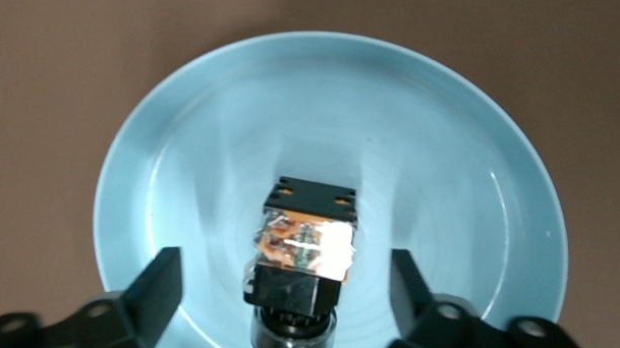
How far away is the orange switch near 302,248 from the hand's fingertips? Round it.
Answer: 0.03 meters
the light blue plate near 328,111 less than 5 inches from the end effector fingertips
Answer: Yes
